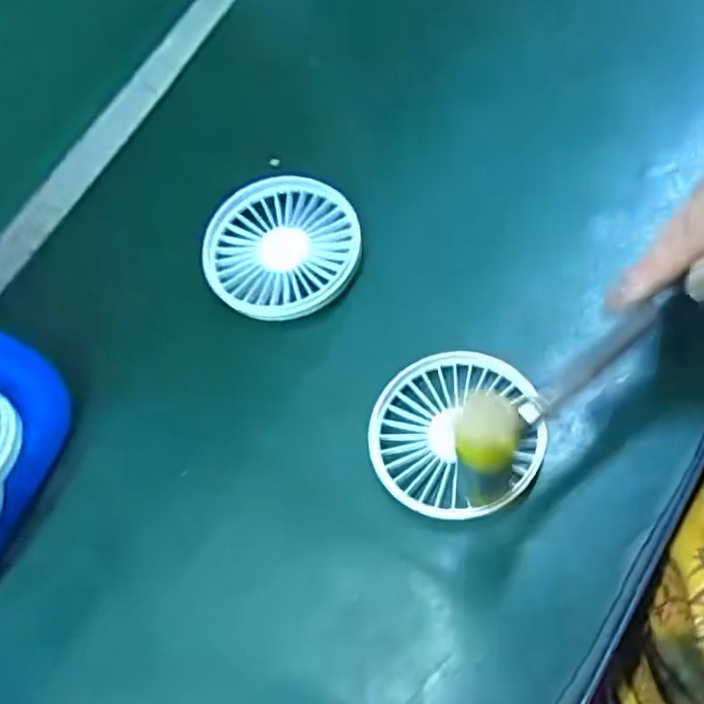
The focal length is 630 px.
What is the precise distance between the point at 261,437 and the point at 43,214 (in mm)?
206

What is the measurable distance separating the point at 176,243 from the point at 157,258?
0.050 feet

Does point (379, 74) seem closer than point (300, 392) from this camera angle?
No

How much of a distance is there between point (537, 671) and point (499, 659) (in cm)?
1.9

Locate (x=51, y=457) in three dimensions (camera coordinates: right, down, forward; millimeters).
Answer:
(-152, 61, 362)

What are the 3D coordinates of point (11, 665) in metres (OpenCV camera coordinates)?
(-0.164, 0.157, 0.322)

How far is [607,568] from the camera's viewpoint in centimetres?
27.7

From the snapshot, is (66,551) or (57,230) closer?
(66,551)

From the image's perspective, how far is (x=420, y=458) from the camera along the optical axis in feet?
1.048

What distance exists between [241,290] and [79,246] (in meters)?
0.115

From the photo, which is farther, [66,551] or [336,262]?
[336,262]

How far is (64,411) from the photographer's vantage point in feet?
1.204

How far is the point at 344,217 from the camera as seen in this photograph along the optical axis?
0.394m

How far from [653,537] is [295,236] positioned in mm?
260

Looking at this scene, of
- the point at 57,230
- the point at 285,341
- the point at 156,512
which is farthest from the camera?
the point at 57,230

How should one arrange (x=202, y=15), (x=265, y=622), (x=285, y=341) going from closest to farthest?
(x=265, y=622) < (x=285, y=341) < (x=202, y=15)

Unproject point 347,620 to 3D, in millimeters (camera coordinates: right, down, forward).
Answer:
(-3, 135, 298)

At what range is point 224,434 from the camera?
0.361m

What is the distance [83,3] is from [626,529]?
1.967 ft

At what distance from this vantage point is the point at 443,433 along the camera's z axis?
1.053 feet

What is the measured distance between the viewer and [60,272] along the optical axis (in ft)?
1.420

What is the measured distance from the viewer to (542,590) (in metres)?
0.278

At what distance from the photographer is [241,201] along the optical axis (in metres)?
0.413
